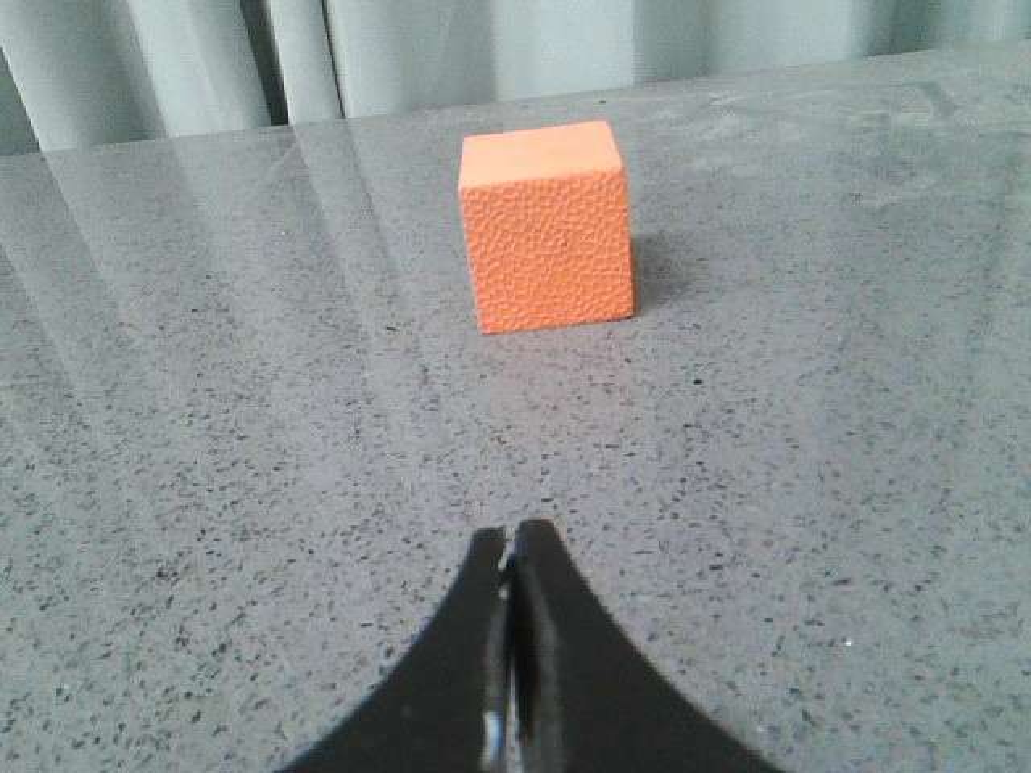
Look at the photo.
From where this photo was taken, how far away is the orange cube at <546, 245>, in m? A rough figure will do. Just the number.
0.29

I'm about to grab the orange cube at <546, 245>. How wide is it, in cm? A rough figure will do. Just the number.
6

